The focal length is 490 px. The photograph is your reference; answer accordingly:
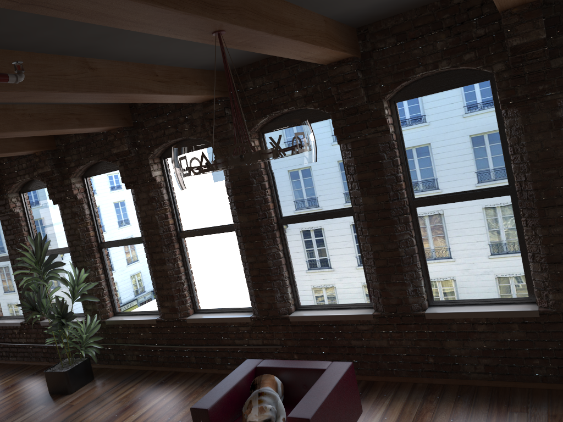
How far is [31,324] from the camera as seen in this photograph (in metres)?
7.57

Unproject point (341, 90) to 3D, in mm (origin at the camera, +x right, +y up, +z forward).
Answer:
(542, 880, 4388)

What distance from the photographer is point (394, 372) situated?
480 centimetres

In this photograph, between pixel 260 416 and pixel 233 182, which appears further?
pixel 233 182

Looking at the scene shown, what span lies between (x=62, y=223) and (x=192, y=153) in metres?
5.30

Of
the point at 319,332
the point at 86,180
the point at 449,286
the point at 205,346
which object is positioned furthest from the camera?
the point at 86,180

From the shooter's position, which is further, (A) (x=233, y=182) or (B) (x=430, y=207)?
(A) (x=233, y=182)

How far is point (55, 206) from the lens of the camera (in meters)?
7.17

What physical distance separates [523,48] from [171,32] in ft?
8.85

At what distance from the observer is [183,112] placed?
5486mm

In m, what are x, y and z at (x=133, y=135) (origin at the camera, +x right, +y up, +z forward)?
(-1.79, 0.64, 5.88)

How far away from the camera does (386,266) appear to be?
4679mm

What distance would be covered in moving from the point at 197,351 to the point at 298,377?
2239 mm

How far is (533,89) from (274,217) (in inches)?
109

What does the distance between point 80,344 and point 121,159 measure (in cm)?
298

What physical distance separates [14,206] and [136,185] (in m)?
2.60

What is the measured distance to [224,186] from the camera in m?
5.67

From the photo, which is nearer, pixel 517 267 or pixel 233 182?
pixel 517 267

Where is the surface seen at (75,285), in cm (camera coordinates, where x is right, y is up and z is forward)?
(-267, -126, 631)

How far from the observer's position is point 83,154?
637cm

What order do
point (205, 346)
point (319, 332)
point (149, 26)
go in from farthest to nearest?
point (205, 346)
point (319, 332)
point (149, 26)

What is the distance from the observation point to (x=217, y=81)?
196 inches

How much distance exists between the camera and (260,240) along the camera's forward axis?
5.31 meters
